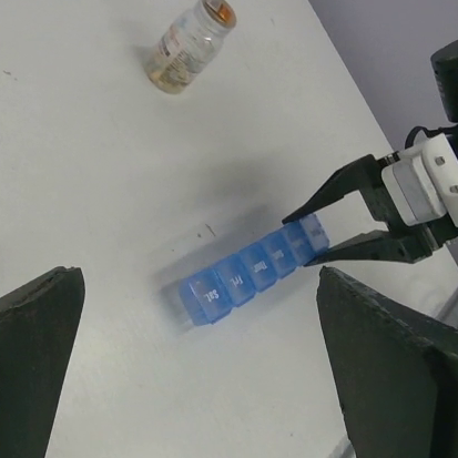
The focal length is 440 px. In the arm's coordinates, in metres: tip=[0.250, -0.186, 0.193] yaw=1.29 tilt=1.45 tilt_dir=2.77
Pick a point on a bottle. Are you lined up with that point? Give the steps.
Bottle: pixel (192, 41)
Where the gripper would land if lowered straight down: (33, 367)
Gap right in the picture ≈ 0.063 m
Gap up in the picture ≈ 0.289 m
Picture right, in the arm's axes = (cos(yaw), sin(yaw)) = (cos(1.29), sin(1.29)) = (0.277, 0.961)
Picture up, in the arm's axes = (-sin(yaw), cos(yaw)) = (-0.961, 0.277)
Move = gap right × picture right + gap up × picture up = 0.063 × (0.277, 0.961) + 0.289 × (-0.961, 0.277) = (-0.260, 0.141) m
New position = tip + move = (0.250, -0.186) + (-0.260, 0.141) = (-0.010, -0.045) m
Length of the move = √((-0.260)² + 0.141²) = 0.296 m
Lined up (within 0.02 m)? 0.296 ≥ 0.02, so no
